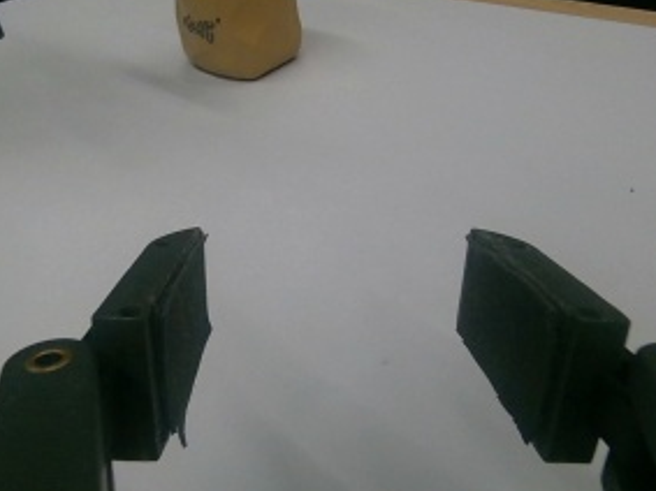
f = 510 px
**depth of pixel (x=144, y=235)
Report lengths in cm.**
approximately 21.6cm

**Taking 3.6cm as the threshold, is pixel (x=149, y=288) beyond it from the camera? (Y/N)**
Y

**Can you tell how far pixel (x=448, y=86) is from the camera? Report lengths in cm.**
approximately 30.4cm

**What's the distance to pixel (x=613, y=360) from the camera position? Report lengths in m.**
approximately 0.074m

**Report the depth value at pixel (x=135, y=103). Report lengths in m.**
approximately 0.311m

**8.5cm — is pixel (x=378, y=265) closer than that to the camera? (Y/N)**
N

